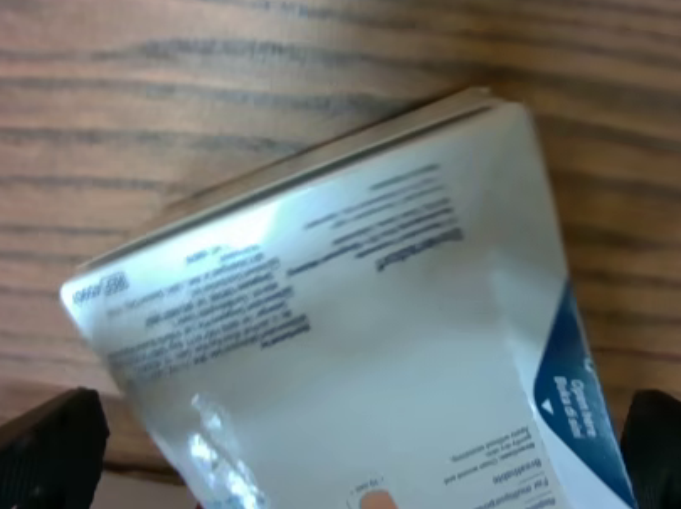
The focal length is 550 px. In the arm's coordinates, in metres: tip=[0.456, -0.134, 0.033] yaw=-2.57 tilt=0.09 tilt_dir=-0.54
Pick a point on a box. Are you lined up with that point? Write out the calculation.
Box: at (330, 326)
Spot straight below the gripper: (355, 421)
Offset right in the image ≈ -0.005 m
Offset up in the image ≈ 0.021 m
Image right, in the arm's axes = (cos(yaw), sin(yaw)) = (cos(-2.57), sin(-2.57)) = (-0.841, -0.541)
Image up, in the arm's axes = (-sin(yaw), cos(yaw)) = (0.541, -0.841)
Move = offset right × image right + offset up × image up = -0.005 × (-0.841, -0.541) + 0.021 × (0.541, -0.841) = (0.016, -0.015) m
New position = tip + move = (0.456, -0.134) + (0.016, -0.015) = (0.472, -0.149) m
Length of the move = √(0.016² + (-0.015)²) = 0.022 m
Lined up (within 0.02 m)? 0.022 ≥ 0.02, so no
